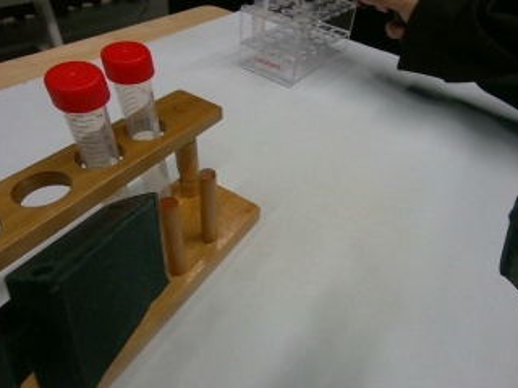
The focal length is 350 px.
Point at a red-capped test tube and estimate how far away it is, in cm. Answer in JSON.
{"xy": [73, 80], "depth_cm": 13.4}
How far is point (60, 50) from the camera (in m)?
0.457
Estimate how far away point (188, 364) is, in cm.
19.0
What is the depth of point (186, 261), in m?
0.217
